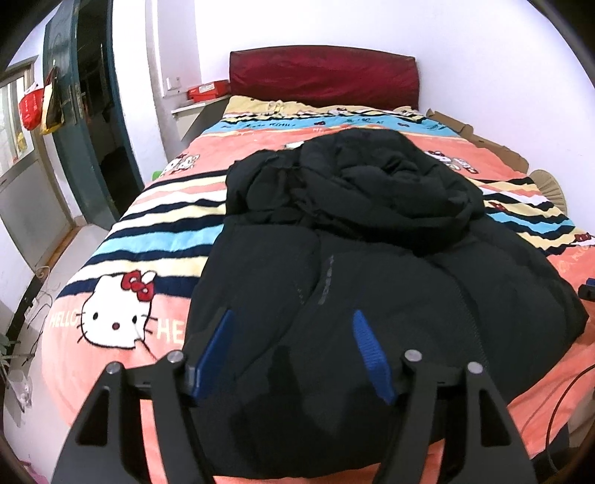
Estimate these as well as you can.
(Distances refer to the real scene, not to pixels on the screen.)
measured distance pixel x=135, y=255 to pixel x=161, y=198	208 mm
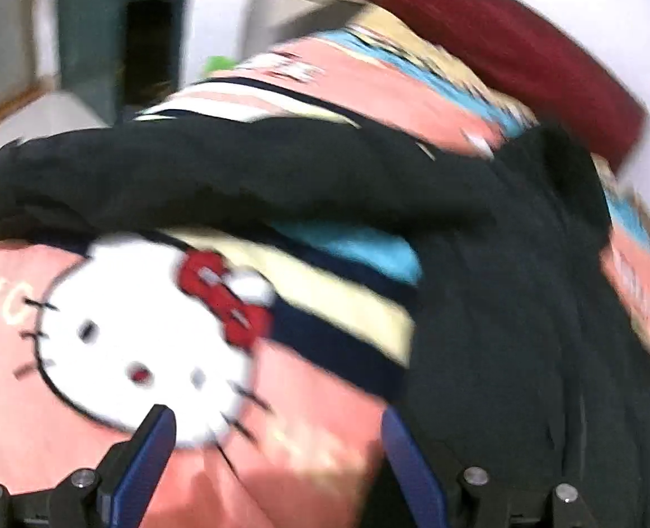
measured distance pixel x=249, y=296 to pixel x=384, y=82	707 mm
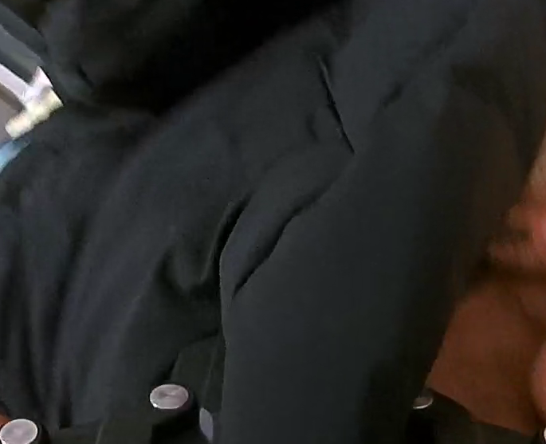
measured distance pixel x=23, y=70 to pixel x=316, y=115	2301 mm
